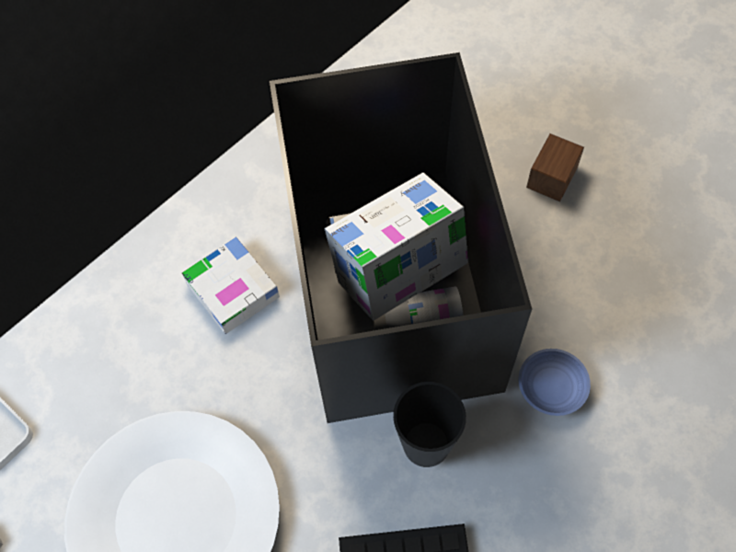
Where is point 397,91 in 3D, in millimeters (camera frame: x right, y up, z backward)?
(32, 199, -982)

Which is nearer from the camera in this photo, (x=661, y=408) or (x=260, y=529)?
(x=260, y=529)

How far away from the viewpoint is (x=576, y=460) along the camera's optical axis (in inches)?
38.33

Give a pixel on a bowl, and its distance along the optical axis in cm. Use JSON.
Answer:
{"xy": [554, 382], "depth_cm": 101.0}

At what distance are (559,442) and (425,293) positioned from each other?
0.218 meters

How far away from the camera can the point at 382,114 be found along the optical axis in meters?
1.013

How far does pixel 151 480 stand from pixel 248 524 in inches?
4.66

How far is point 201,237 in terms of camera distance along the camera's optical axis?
1109mm

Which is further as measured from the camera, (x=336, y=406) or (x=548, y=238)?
(x=548, y=238)

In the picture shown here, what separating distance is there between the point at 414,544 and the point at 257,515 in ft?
0.540

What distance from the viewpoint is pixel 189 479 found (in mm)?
970

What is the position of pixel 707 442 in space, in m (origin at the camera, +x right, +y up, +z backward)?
(0.364, -0.179, -0.979)

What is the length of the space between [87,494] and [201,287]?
25.5 cm

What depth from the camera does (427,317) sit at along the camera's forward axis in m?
1.008

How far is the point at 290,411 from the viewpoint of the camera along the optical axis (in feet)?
3.301

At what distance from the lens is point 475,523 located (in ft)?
3.104

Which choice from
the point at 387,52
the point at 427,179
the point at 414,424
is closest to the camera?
the point at 427,179

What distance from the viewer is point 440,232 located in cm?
87.8

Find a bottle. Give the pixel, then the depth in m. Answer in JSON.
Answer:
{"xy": [422, 309], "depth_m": 1.008}
